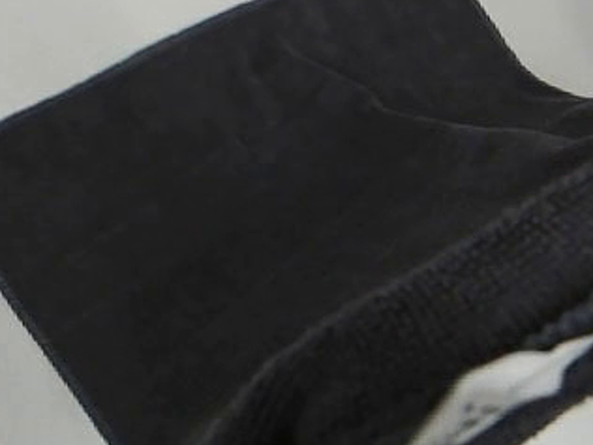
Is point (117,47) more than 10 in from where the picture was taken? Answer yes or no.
yes

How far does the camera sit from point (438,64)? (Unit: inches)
21.2 in

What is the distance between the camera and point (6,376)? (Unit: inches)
17.2 in

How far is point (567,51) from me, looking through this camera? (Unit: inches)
21.9 in

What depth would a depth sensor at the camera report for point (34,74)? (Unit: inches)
19.4 in

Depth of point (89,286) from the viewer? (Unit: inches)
17.8 in

